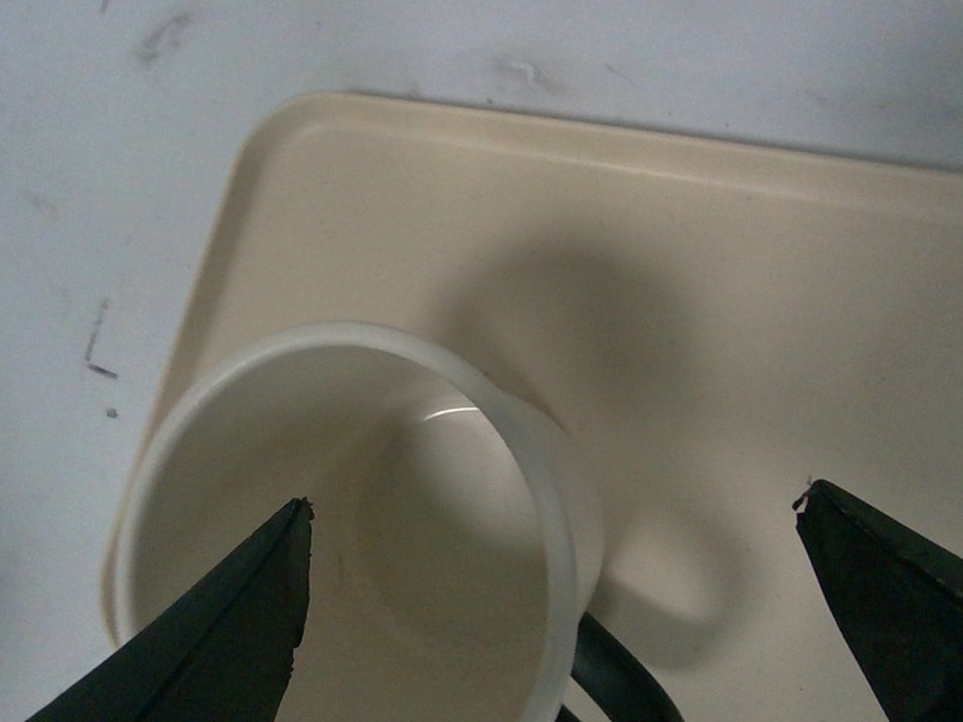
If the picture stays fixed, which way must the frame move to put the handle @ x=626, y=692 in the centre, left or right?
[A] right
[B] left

[A]

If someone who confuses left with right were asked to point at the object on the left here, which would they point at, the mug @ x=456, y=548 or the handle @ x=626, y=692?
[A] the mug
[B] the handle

[B]

